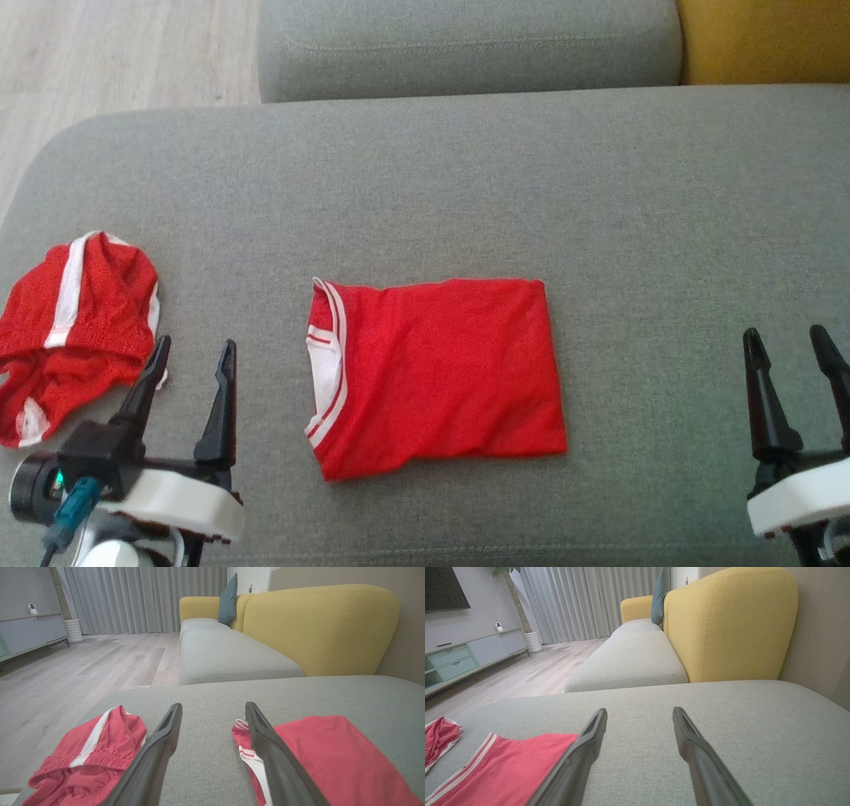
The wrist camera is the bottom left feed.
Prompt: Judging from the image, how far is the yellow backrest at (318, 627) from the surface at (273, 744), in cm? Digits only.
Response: 81.6

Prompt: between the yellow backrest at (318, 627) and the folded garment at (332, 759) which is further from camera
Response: yellow backrest

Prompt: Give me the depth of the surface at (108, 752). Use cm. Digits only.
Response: 21.3

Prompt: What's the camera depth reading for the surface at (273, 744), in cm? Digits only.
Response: 7.3

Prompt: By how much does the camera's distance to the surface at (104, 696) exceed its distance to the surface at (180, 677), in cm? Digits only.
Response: 38.5

